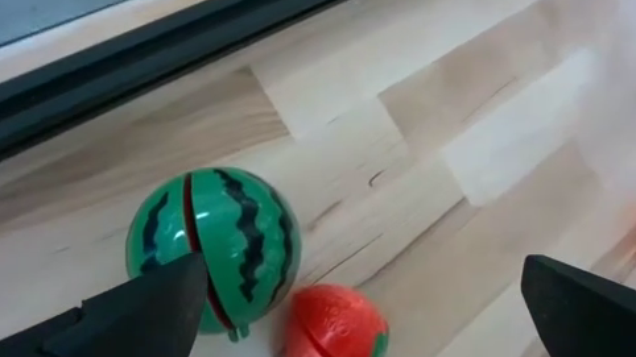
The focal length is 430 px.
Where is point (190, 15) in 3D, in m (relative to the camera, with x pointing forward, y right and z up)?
(0.191, -0.056, 0.071)

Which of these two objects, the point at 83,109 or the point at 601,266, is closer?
the point at 83,109

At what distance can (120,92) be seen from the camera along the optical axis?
7.14 inches

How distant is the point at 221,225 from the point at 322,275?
8.0 cm

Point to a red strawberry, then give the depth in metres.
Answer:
(335,343), 0.164 metres

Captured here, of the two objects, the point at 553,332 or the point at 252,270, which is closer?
the point at 553,332

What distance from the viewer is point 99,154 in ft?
0.61

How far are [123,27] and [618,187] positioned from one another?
0.31 meters

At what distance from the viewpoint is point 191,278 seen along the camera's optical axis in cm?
9.5

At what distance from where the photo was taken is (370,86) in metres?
0.23

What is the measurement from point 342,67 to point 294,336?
0.14m

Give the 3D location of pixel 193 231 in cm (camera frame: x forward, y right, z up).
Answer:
(13.7, -4.0, -1.7)

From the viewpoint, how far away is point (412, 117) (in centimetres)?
23.9

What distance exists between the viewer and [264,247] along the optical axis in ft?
0.50

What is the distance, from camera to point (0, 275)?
0.17 m

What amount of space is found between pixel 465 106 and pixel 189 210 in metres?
0.18

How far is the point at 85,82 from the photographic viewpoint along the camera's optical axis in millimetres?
174

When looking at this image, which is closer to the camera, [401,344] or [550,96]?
[401,344]
